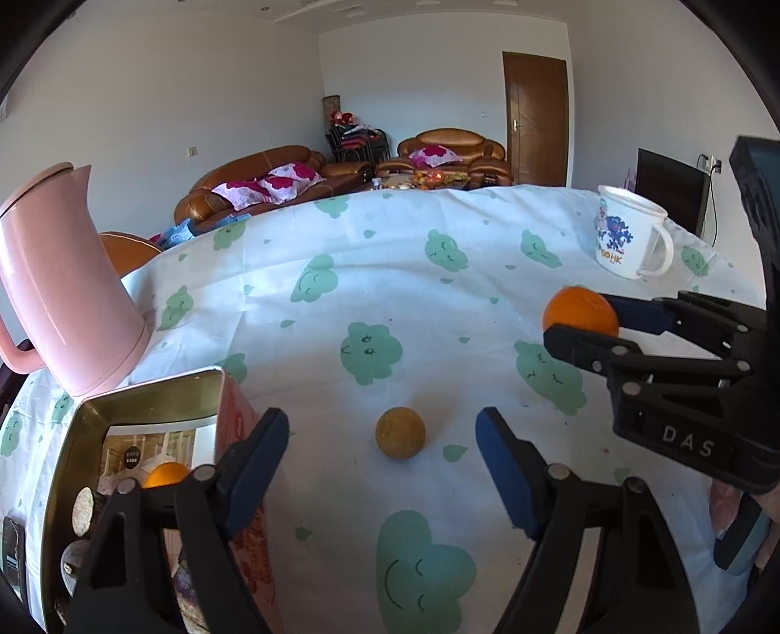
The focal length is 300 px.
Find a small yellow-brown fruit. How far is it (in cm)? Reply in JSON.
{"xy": [400, 432], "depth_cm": 14.1}
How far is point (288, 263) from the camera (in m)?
0.306
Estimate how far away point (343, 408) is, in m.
0.177
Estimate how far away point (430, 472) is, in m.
0.140
